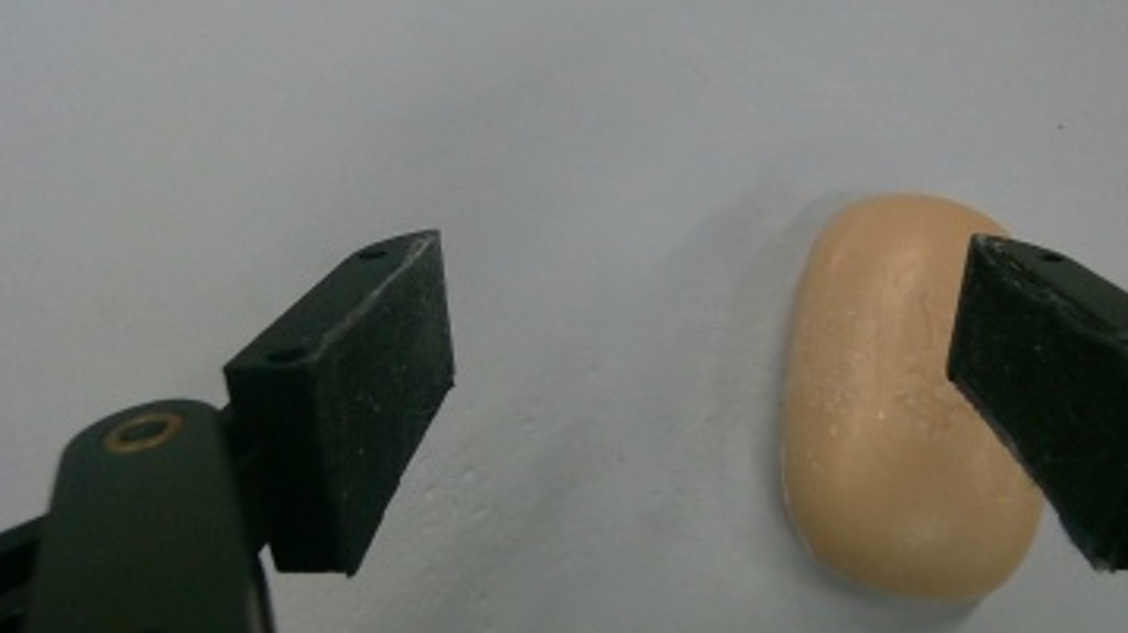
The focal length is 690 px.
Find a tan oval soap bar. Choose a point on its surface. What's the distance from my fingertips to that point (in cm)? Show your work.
Where the fingertips would meet: pixel (689, 260), depth ≈ 10.8 cm
Tan oval soap bar: pixel (915, 502), depth ≈ 13.7 cm
Ahead = object depth - fingertip depth = 13.7 - 10.8 = 2.9 cm
Right of the fingertips ≈ 4.7 cm
Down from the fingertips ≈ 4.7 cm
Distance = √(ahead² + right² + down²) = √(2.9² + 4.7² + 4.7²) = 7.3 cm
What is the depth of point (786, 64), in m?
0.204
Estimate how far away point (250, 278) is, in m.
0.174
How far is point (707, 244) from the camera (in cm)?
18.1
